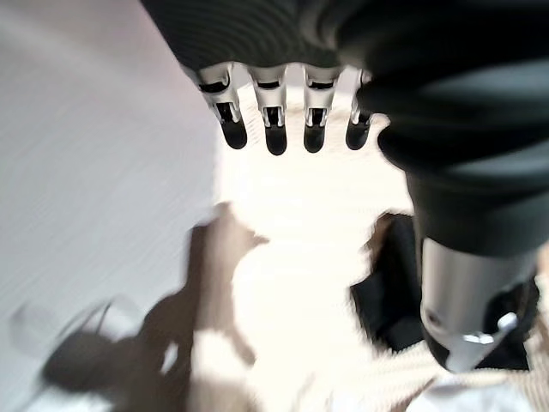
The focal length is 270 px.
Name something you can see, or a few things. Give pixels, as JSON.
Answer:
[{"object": "black garment", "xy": [386, 293]}]

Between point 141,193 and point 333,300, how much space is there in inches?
9.49

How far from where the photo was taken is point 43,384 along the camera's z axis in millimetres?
218

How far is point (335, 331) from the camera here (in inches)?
11.26

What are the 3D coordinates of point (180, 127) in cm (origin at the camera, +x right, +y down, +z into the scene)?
(-12.4, -11.7, 33.5)

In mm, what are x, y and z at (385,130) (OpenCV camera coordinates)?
(26, -23, 67)

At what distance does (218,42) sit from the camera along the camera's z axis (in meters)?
0.067

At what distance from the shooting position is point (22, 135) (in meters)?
0.285

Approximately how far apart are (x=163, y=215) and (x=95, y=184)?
0.253 ft

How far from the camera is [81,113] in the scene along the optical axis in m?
0.311

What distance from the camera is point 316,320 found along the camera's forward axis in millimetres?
286

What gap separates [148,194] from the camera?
11.63 inches

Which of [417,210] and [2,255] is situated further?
[2,255]

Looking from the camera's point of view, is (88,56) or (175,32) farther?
(88,56)

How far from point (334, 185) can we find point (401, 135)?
0.959 ft

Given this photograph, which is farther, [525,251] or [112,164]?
[112,164]

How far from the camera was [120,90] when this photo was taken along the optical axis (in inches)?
13.19
